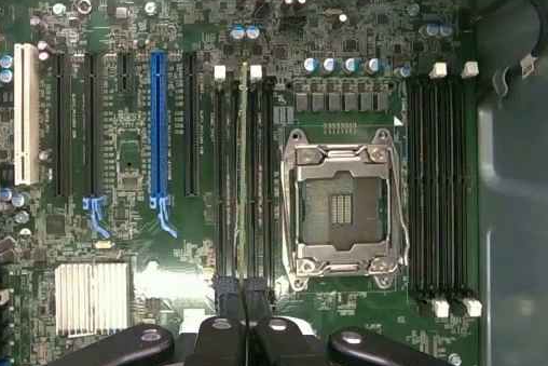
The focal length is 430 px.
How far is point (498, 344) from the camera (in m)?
0.263
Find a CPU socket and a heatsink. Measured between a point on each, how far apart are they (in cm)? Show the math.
CPU socket: at (343, 221), depth ≈ 27.3 cm
Heatsink: at (92, 292), depth ≈ 26.3 cm
Gap in the image plane ≈ 16.4 cm
Depth gap = 27.3 − 26.3 = 1.0 cm
Distance = √(gap in the image plane² + depth gap²) = √(16.4² + 1.0²) = 16.4 cm
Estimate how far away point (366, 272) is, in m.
0.270
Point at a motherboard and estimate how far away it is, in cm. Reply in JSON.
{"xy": [188, 138], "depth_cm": 27.3}
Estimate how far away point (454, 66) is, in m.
0.262
